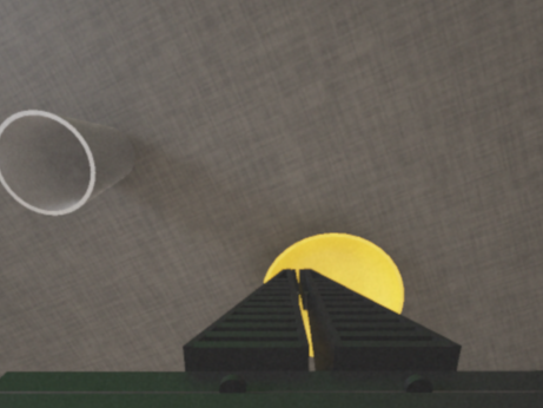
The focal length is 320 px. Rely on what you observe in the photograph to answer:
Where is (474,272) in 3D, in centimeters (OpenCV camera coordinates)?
(21.1, 7.2, 33.1)

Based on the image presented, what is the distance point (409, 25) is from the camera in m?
0.282

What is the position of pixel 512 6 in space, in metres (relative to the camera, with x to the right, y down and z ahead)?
(0.199, -0.161, 0.275)

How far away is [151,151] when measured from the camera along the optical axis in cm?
31.7

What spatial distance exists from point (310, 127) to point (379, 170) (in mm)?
78

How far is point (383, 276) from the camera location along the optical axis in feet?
1.049

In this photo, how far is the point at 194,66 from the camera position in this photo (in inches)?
11.70

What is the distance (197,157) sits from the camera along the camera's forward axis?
0.316 meters

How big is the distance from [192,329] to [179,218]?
13.2cm

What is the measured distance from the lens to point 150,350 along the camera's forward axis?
37.2cm

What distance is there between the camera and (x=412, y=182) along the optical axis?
0.312 m

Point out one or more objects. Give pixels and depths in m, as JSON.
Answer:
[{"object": "cup", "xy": [58, 159], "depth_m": 0.287}]

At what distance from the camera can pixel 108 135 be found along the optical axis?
0.276m
